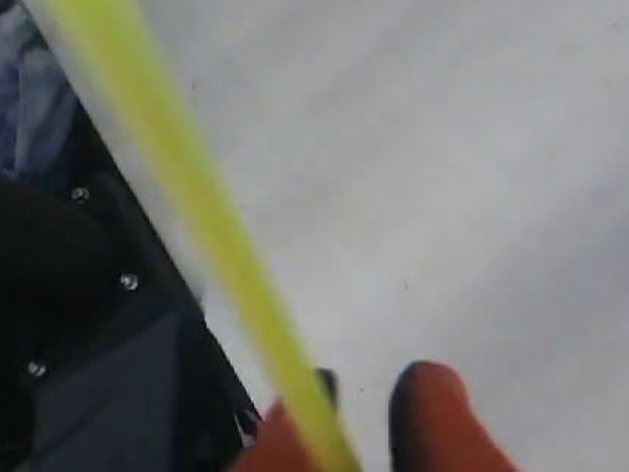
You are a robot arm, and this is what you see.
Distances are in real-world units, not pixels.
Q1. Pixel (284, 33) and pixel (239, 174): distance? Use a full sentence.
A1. The actual distance between pixel (284, 33) and pixel (239, 174) is close to 90 mm.

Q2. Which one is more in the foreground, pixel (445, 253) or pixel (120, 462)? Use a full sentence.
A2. When pixel (445, 253) and pixel (120, 462) are compared by distance to the camera, the closer is pixel (445, 253).

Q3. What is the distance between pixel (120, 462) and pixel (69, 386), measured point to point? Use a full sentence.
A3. In the real scene, pixel (120, 462) and pixel (69, 386) are separated by 49 mm, point to point.

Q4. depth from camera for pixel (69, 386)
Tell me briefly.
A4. Along the camera's viewing axis, pixel (69, 386) is 410 mm out.

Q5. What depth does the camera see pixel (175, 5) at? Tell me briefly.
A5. The distance from the camera to pixel (175, 5) is 497 mm.

